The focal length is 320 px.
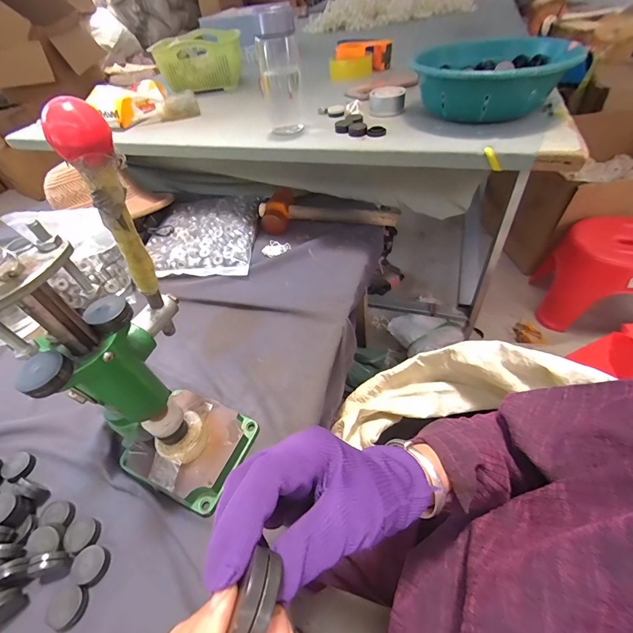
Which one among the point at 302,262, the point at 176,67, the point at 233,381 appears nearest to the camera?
the point at 233,381

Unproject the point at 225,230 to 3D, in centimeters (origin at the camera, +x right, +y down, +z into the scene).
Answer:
(-19.3, -18.3, 69.1)

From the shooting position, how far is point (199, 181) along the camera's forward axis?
0.91 meters

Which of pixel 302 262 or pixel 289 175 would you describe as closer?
pixel 302 262

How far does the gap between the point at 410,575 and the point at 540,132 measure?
2.129ft

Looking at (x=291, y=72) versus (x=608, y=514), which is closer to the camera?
(x=608, y=514)

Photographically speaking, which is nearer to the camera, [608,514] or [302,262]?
[608,514]

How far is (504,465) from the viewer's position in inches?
11.08

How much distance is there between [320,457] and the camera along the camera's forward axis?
18.6 centimetres

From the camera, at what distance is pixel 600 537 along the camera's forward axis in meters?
0.20

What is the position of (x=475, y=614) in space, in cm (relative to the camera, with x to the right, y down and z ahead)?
(11.0, 20.7, 22.6)

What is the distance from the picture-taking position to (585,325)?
1.04 metres

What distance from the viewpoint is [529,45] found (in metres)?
0.60

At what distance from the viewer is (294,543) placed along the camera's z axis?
0.16 m

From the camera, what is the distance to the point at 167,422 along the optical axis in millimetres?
343

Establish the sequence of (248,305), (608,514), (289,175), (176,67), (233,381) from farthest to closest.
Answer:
(176,67) → (289,175) → (248,305) → (233,381) → (608,514)

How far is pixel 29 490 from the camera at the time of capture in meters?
0.38

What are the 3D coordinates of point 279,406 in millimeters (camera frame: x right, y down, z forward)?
(-51, 125, 450)

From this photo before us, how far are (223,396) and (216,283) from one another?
0.780 ft

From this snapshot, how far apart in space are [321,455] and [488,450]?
0.565 feet

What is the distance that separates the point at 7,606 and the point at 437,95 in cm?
86.5

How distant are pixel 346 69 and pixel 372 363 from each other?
83.7 centimetres

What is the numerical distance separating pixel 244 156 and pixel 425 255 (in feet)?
3.25
